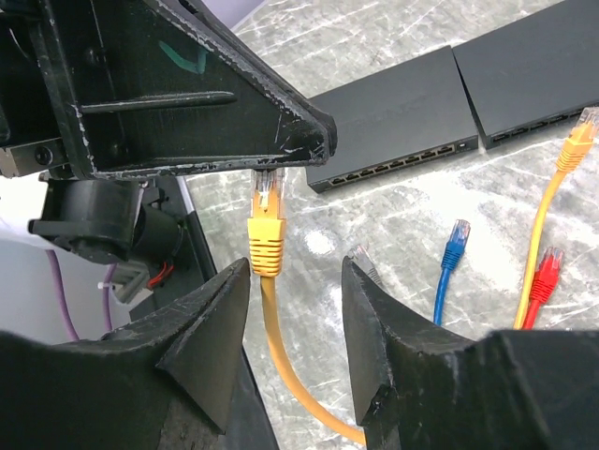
### After mirroring the image horizontally, which of the two has the larger x coordinate, the red plug or the black network switch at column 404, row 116?
The black network switch

### Suppose the image is mirrored so that its top and bottom trade places. Is the black network switch then on the left or right side?
Right

### To make the centring error on the red plug worse, should the camera be rotated right or left?
Left

